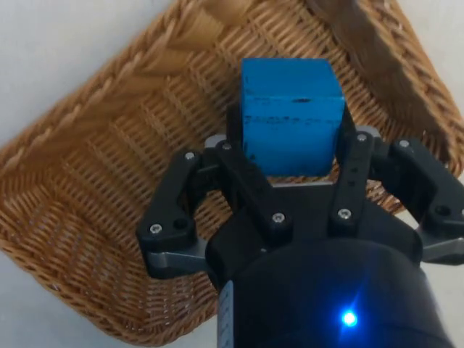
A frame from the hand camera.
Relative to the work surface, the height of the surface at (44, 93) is 0.0 in.
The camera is 12.2 in above the work surface.
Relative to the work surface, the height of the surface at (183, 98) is 0.6 in.
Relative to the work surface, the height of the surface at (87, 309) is 2.6 in.
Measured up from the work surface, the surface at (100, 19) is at 0.0 in.
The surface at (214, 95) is 0.6 in above the work surface.
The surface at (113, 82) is 2.4 in above the work surface.
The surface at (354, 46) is 1.2 in above the work surface.
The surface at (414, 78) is 2.5 in above the work surface.
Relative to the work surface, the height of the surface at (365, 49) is 1.5 in.
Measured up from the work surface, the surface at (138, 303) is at 1.7 in.
